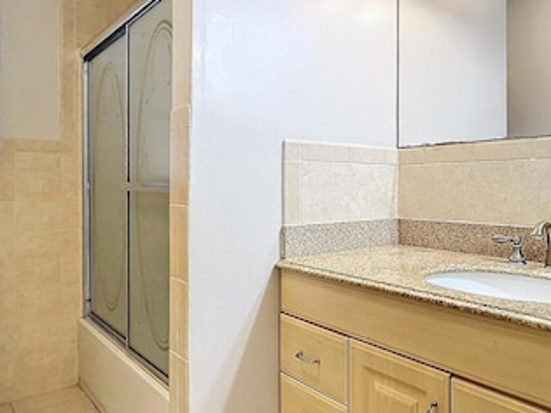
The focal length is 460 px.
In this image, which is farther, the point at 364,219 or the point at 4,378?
the point at 4,378

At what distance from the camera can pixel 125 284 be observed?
2.21 metres

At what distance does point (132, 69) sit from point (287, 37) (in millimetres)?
935

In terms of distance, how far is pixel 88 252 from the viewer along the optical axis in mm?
2566

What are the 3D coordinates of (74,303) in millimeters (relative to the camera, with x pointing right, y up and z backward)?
(-992, -484, -2577)

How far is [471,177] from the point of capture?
4.61 ft

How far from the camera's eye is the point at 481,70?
1.45m

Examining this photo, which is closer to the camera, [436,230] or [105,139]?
[436,230]

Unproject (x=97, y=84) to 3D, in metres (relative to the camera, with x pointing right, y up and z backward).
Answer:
(-0.86, 0.62, -2.43)

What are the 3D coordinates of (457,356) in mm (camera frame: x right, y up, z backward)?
(363, -292, -872)

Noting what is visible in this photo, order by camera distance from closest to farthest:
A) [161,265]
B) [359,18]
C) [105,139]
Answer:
[359,18], [161,265], [105,139]

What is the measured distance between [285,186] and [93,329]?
4.85ft

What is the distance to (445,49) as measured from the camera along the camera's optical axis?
1.58 metres

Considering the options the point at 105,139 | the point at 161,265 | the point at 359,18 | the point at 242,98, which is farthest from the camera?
the point at 105,139

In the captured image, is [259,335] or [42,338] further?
[42,338]

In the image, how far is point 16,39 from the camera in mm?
2379

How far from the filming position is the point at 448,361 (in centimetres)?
89

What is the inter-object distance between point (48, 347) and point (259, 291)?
1606mm

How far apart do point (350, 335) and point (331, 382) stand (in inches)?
6.4

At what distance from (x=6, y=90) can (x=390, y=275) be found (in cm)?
212

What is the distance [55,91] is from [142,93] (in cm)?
73

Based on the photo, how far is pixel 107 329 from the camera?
2.32 meters

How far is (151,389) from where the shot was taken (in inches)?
69.0
